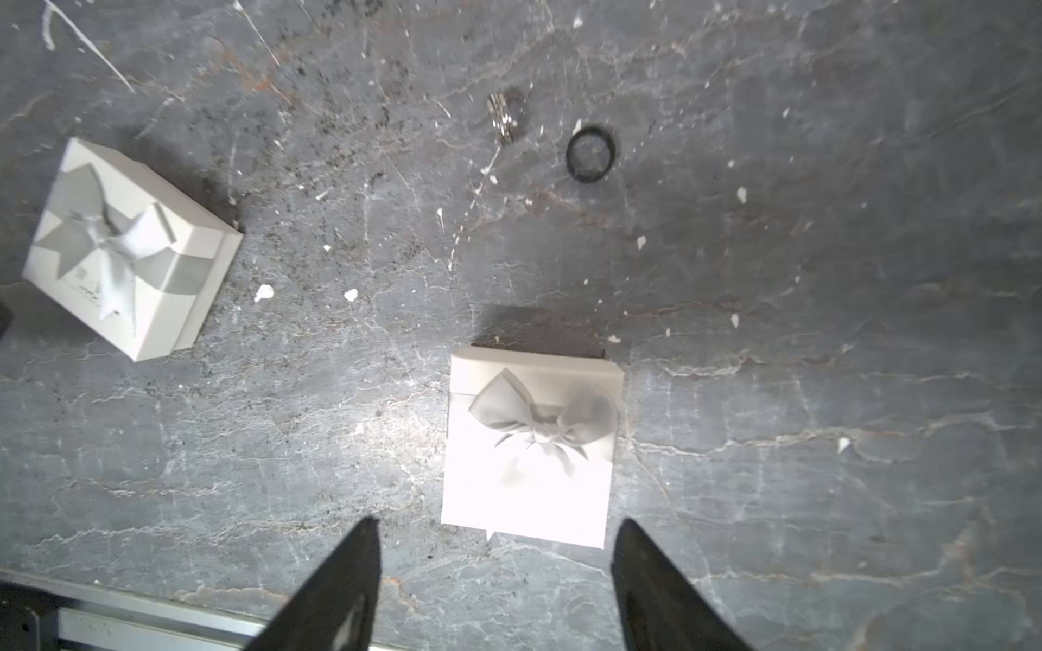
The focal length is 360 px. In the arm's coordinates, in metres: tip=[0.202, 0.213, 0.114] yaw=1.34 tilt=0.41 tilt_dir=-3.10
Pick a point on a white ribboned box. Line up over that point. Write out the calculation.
White ribboned box: pixel (186, 269)
Going straight down, the gripper lands at: (523, 435)
Gap right in the picture ≈ -0.170 m
Gap up in the picture ≈ 0.070 m
Picture right, in the arm's axes = (cos(yaw), sin(yaw)) = (cos(1.34), sin(1.34)) = (0.229, 0.973)
Picture up, in the arm's axes = (-sin(yaw), cos(yaw)) = (-0.973, 0.229)
Move = gap right × picture right + gap up × picture up = -0.170 × (0.229, 0.973) + 0.070 × (-0.973, 0.229) = (-0.107, -0.149) m
New position = tip + move = (0.202, 0.213) + (-0.107, -0.149) = (0.095, 0.064) m
Length of the move = √((-0.107)² + (-0.149)²) = 0.183 m
Already lined up (within 0.02 m)? 0.183 ≥ 0.02, so no
